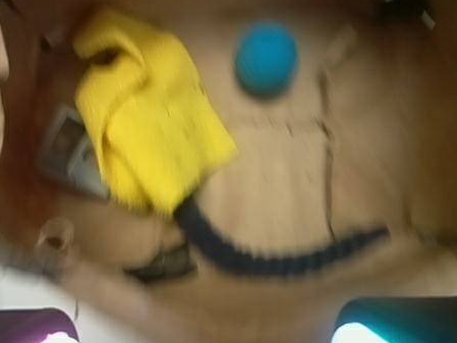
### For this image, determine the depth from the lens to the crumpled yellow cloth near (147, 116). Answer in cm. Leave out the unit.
21.3

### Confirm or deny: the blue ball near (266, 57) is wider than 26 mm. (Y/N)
Y.

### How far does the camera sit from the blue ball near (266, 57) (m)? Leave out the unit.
0.221

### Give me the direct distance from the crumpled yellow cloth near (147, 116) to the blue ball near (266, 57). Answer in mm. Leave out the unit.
89

